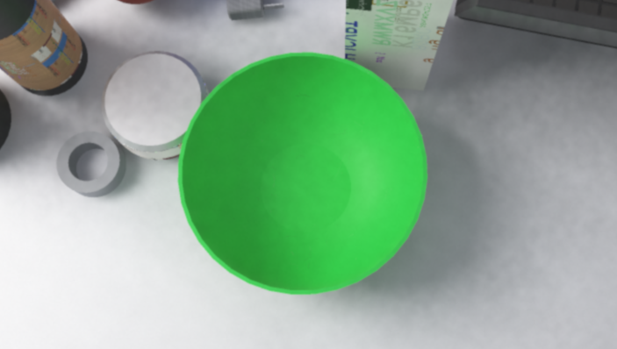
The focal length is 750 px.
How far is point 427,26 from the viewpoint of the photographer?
20.06 inches

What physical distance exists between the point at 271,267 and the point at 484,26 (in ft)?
0.904

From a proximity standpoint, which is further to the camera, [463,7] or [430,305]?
[430,305]

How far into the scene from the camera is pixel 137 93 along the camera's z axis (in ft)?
1.981

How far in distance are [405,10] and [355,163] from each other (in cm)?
16.0

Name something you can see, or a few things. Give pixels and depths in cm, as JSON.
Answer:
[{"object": "can", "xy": [153, 103], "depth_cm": 60.1}, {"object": "plug", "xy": [248, 2], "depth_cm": 63.7}, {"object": "bowl", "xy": [302, 173], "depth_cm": 61.5}]

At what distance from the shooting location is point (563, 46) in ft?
2.086

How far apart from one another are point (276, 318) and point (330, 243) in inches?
2.88

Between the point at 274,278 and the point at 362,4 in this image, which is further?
the point at 274,278

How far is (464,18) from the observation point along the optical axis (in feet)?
2.103

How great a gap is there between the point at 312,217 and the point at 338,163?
0.049m

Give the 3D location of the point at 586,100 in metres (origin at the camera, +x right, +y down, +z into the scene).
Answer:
(0.232, -0.062, 0.624)

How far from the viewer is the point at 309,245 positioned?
59.9 cm

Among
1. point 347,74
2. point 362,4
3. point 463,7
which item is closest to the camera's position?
point 362,4

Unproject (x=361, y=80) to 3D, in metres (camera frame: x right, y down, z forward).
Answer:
(0.041, -0.073, 0.580)

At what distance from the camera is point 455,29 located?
0.643m

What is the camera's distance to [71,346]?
0.595 m

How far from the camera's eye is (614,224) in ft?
1.967
